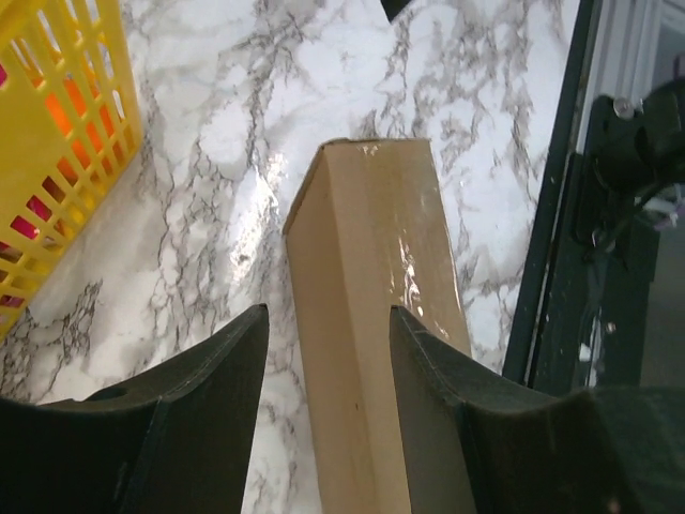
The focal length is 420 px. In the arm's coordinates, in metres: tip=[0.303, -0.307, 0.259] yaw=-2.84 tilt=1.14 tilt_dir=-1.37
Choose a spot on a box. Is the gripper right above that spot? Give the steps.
Box: at (367, 240)
Spot straight below the gripper: (283, 348)
Error right in the picture ≈ 0.029 m
Error up in the picture ≈ 0.045 m
Picture right, in the arm's axes = (cos(yaw), sin(yaw)) = (cos(-2.84), sin(-2.84)) = (-0.955, -0.297)
Picture up, in the arm's axes = (-sin(yaw), cos(yaw)) = (0.297, -0.955)
Move = error right × picture right + error up × picture up = 0.029 × (-0.955, -0.297) + 0.045 × (0.297, -0.955) = (-0.014, -0.052) m
Target = tip + move = (0.303, -0.307) + (-0.014, -0.052) = (0.289, -0.359) m
Distance to move = √((-0.014)² + (-0.052)²) = 0.054 m
Lined up (within 0.02 m)? 0.054 ≥ 0.02, so no
